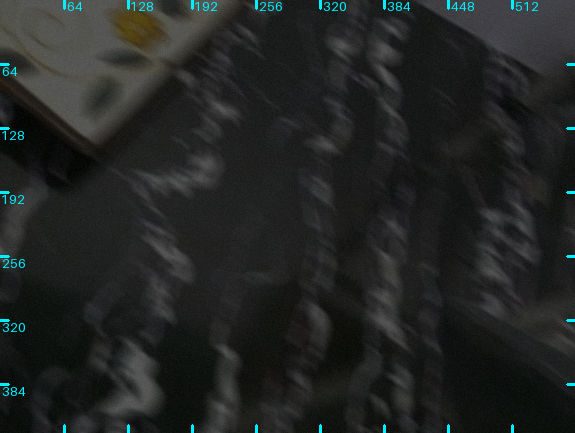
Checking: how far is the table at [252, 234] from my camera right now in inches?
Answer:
18.9 inches.
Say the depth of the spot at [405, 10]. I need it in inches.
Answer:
26.1 inches.
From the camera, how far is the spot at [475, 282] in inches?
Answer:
22.4 inches.
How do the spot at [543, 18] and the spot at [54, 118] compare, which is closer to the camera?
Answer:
The spot at [54, 118].
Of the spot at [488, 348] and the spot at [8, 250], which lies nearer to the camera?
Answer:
The spot at [488, 348].
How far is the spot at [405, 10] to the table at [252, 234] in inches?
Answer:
11.6 inches.
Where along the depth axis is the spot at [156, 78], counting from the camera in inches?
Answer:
17.7 inches.
